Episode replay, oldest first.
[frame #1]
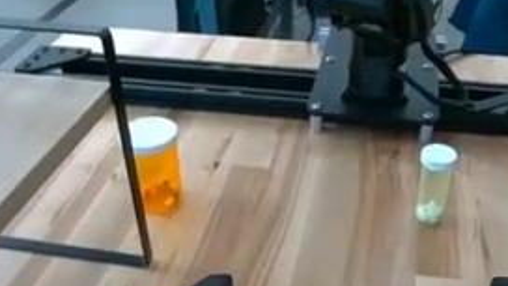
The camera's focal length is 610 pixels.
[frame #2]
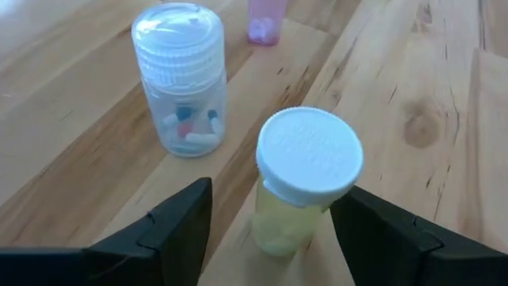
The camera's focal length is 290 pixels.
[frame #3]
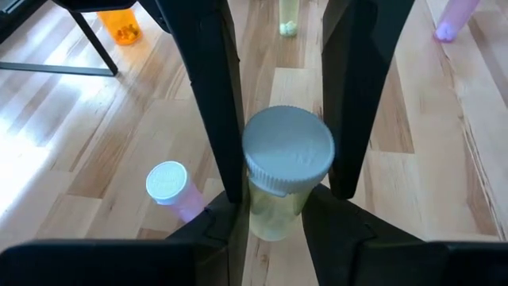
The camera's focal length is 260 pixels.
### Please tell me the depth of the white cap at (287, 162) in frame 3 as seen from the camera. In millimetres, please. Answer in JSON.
{"estimate_mm": 69}

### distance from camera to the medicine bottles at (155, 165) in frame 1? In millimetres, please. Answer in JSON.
{"estimate_mm": 470}

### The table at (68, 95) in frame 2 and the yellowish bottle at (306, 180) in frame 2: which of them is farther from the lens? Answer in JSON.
{"estimate": "table"}

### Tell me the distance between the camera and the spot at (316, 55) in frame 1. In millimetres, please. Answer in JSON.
{"estimate_mm": 713}

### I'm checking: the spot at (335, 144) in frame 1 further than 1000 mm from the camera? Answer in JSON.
{"estimate": false}

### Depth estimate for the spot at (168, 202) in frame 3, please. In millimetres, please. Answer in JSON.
{"estimate_mm": 155}

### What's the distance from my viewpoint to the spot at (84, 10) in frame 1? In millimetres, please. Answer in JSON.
{"estimate_mm": 3102}

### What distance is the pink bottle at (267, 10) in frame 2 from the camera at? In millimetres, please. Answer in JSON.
{"estimate_mm": 173}

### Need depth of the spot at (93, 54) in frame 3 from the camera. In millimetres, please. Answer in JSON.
{"estimate_mm": 338}

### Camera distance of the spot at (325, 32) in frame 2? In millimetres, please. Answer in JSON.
{"estimate_mm": 208}

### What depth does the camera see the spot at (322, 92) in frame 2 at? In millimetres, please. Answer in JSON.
{"estimate_mm": 172}

